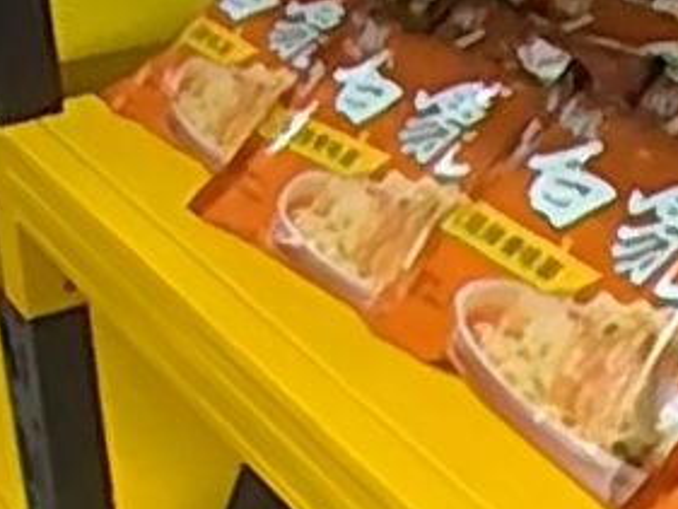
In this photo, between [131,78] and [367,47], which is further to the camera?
[131,78]

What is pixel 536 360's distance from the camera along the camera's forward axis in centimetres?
61.2

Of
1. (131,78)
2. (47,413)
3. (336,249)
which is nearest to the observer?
(336,249)

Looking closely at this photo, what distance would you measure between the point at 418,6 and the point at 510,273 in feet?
0.829

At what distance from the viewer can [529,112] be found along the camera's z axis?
0.714m

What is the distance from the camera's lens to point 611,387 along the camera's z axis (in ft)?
1.926

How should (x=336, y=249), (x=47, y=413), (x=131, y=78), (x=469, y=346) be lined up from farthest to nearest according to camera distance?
(x=47, y=413) → (x=131, y=78) → (x=336, y=249) → (x=469, y=346)

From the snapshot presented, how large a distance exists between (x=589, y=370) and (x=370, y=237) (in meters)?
0.157

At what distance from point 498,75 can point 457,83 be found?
1.9cm

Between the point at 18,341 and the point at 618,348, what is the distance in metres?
0.520

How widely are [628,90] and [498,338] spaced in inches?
5.63

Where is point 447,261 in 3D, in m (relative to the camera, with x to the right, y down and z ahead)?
(0.044, 0.003, 0.678)

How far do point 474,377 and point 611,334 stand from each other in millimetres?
63

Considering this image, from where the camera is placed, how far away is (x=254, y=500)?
1170 mm

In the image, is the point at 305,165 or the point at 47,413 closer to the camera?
the point at 305,165

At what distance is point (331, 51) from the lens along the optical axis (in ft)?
2.709

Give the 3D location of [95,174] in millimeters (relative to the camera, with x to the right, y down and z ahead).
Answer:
(-141, -46, 969)

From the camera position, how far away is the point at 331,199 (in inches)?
29.51

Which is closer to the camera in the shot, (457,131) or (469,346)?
(469,346)

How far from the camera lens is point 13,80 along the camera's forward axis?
1095 millimetres

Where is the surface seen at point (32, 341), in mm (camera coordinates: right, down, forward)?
(-183, 52, 1007)

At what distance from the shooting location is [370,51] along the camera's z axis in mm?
798

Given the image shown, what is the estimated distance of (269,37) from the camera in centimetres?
87.9
